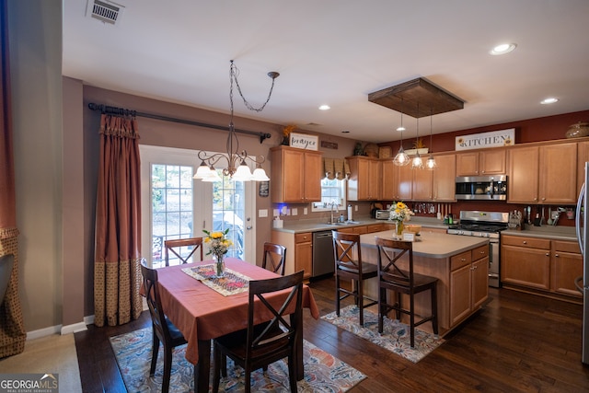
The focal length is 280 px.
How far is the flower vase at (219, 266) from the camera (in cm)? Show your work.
Opposite edges: (219, 255), (219, 278)
True size ≈ 20.4 cm
Apparent size = 278 − 255 = 23 px
Depth = focal length × true size ÷ apparent size = 280 × 20.4 ÷ 23 = 248.3 cm
